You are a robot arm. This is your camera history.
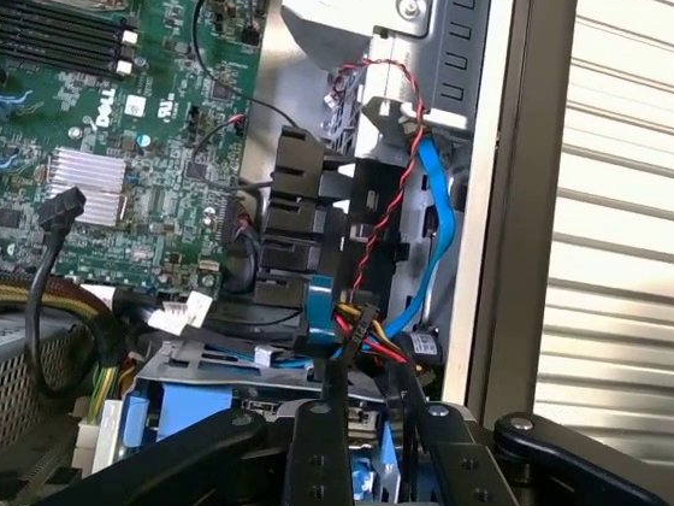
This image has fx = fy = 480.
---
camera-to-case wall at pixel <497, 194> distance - 207 mm.
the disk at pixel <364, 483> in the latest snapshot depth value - 218 mm.
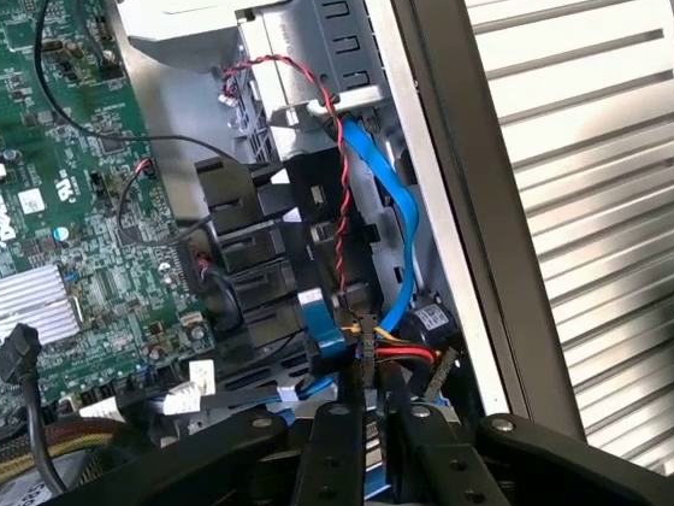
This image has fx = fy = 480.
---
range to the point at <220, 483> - 89 mm.
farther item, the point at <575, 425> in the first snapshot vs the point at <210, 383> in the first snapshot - The point at <575, 425> in the first snapshot.
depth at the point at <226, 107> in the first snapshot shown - 332 mm.
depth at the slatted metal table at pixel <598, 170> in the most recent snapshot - 431 mm.
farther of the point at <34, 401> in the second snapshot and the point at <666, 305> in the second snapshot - The point at <666, 305> in the second snapshot.
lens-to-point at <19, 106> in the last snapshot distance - 282 mm.
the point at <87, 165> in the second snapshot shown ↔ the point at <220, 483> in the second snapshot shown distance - 263 mm.
